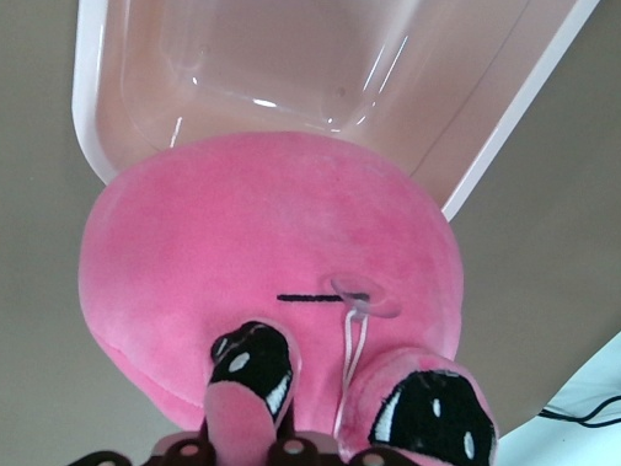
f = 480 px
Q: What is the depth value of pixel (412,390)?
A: It's roughly 15.7 centimeters from the lens.
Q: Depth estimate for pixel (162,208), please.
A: Roughly 20.0 centimeters from the viewpoint.
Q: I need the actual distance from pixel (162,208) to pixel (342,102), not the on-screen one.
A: Roughly 24.3 centimeters in a straight line.
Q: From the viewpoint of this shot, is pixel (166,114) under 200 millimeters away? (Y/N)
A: N.
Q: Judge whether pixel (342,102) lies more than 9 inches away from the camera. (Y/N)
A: Y.
